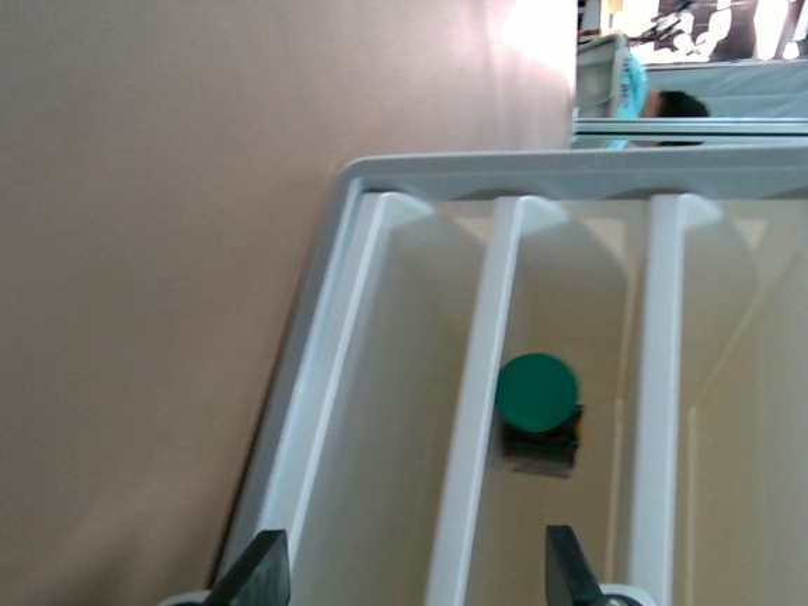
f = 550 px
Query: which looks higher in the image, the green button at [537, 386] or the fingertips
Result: the green button at [537, 386]
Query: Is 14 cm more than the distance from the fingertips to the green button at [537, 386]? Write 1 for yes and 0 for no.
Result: 1
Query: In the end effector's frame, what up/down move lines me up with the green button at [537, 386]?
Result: up: 3.5 cm
